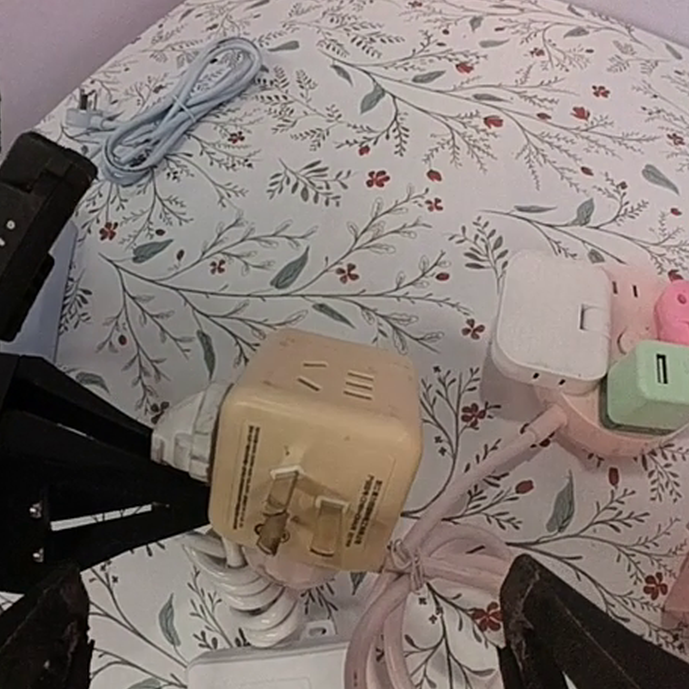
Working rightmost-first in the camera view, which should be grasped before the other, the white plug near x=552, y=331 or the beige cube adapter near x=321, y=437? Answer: The white plug
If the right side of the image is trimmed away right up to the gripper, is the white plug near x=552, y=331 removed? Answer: Yes
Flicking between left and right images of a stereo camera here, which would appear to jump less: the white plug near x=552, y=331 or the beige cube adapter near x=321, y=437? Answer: The white plug
